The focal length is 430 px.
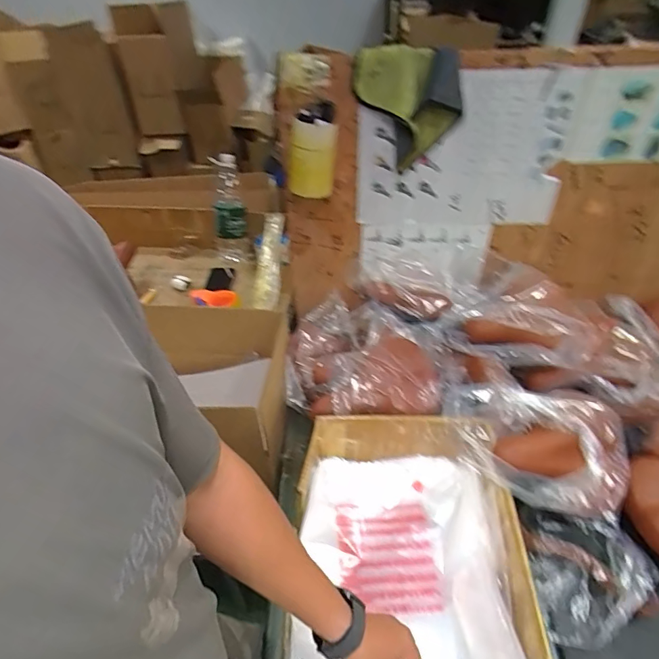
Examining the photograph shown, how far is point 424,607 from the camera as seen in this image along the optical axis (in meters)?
0.648

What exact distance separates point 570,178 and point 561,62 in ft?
0.700

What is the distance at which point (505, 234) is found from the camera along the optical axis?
3.145 feet

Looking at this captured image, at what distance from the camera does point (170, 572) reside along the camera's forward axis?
10.43 inches

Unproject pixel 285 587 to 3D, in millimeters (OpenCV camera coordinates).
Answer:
(-47, 275, 463)

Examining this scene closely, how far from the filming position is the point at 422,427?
29.34 inches

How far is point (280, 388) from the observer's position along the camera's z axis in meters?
1.020

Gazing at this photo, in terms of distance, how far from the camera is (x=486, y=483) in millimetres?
708

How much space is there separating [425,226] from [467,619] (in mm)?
723

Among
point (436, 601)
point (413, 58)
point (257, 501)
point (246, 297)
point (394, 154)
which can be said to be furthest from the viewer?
point (246, 297)

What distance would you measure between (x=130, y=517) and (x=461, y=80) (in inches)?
33.74

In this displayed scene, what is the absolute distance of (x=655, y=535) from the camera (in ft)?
2.332

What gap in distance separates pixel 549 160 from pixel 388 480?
0.694 m

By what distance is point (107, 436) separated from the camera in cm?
22.0

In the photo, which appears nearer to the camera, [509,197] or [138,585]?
[138,585]

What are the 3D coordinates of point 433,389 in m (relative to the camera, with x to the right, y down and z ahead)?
(0.185, 0.107, 0.774)

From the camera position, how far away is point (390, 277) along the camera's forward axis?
932mm

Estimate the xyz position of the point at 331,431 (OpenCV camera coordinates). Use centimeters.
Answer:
(0.3, 17.4, 74.5)

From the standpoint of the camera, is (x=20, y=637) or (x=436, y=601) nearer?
(x=20, y=637)

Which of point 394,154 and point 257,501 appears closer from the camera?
point 257,501

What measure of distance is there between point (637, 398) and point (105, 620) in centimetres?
83.6

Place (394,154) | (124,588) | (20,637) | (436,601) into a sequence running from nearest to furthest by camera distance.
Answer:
(20,637) → (124,588) → (436,601) → (394,154)

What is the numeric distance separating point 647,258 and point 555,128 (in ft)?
1.295
